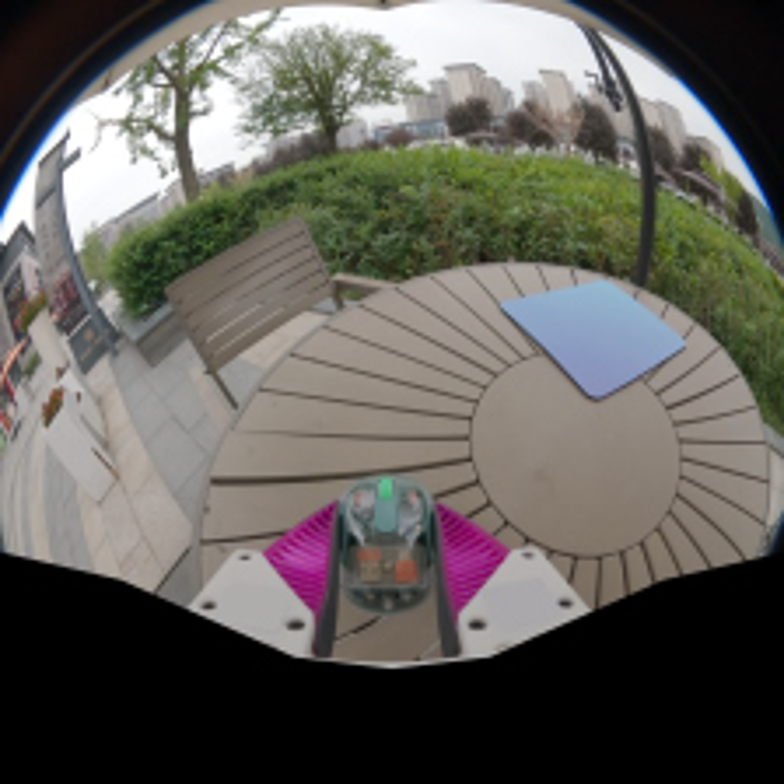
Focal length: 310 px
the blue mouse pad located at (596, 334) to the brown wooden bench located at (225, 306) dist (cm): 86.5
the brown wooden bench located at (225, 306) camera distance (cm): 74.9
